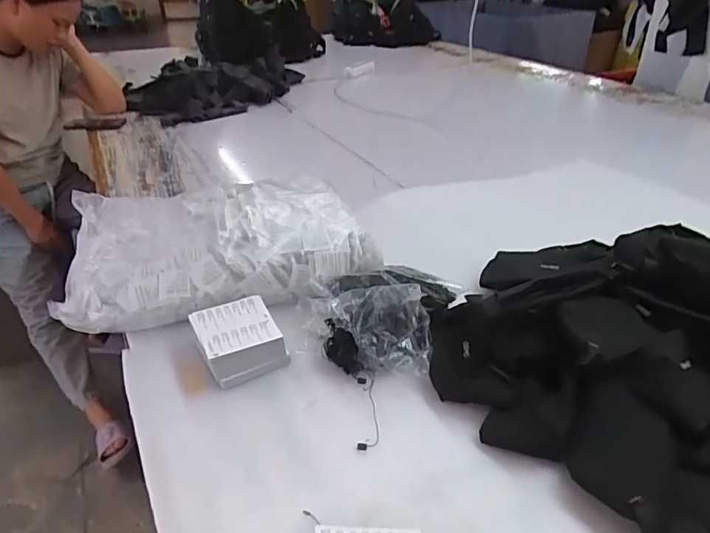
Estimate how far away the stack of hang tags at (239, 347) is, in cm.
64.2
